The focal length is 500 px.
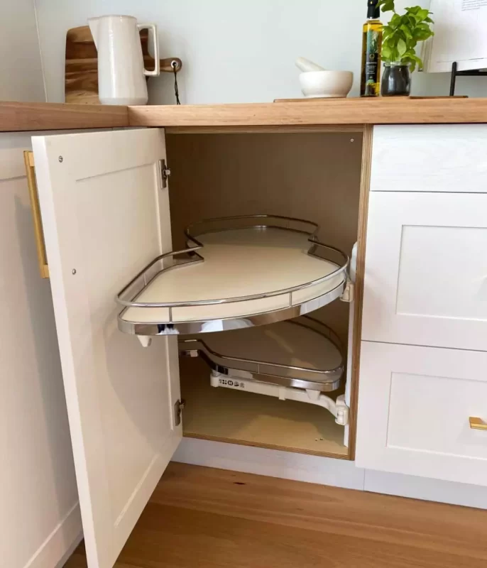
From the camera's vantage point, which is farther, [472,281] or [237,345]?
[237,345]

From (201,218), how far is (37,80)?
651 mm

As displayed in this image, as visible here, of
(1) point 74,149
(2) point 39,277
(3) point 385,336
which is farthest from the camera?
(3) point 385,336

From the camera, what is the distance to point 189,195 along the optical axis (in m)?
1.61

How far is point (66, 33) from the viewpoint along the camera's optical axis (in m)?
1.48

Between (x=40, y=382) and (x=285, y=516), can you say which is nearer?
(x=40, y=382)

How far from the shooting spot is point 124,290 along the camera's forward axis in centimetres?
88

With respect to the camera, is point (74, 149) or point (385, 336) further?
point (385, 336)

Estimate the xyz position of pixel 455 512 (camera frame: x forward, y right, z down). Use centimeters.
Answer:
(118, 51, 55)

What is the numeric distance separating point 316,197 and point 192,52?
549 millimetres

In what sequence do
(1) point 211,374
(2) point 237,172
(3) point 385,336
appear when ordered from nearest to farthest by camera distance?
(3) point 385,336
(1) point 211,374
(2) point 237,172

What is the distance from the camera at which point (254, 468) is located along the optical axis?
131 cm

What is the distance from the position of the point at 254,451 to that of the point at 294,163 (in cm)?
83

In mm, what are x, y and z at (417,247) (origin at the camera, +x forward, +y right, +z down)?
(965, 338, -71)

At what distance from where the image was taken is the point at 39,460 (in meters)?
0.86

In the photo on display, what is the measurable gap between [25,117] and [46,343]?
1.22ft

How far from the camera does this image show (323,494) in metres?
1.24

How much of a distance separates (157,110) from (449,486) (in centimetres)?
109

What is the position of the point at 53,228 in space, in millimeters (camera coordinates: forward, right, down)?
(662, -254, -73)

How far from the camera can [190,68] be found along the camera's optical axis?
143cm

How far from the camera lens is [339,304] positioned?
1575 millimetres

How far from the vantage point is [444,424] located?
105 centimetres

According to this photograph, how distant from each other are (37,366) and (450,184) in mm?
800
